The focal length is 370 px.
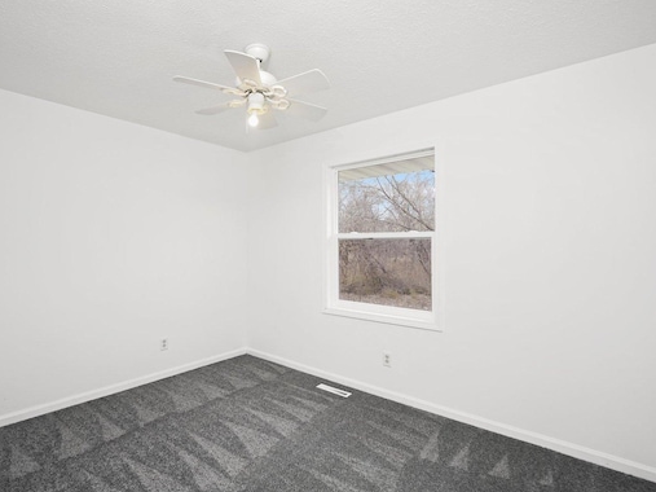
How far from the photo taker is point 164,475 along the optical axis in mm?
2149

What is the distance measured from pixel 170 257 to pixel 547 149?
3459mm

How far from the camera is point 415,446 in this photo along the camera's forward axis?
2.57 meters

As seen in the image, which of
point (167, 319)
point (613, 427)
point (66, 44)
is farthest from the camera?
point (167, 319)

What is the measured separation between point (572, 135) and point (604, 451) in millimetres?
2000

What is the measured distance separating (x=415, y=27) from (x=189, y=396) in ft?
10.8

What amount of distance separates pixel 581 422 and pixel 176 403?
9.85 ft

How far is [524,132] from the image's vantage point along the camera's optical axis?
2647mm

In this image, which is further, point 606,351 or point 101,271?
point 101,271

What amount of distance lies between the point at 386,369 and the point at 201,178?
280cm

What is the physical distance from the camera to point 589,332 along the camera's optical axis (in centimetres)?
245

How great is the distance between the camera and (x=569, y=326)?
2511 mm

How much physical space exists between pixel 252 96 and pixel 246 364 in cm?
301

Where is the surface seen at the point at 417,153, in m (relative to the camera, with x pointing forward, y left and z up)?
(3.26, -0.77, 0.82)

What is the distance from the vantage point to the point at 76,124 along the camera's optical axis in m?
3.02

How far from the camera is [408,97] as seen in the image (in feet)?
9.64

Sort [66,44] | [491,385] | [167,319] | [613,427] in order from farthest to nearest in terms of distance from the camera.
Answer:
[167,319]
[491,385]
[613,427]
[66,44]

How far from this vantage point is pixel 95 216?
3157mm

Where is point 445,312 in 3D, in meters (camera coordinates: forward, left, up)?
(3.01, -0.93, -0.53)

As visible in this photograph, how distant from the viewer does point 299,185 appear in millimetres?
3987

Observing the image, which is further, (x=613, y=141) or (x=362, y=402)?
(x=362, y=402)

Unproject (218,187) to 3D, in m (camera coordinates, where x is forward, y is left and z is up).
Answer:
(4.22, 1.31, 0.70)

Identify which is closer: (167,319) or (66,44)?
(66,44)
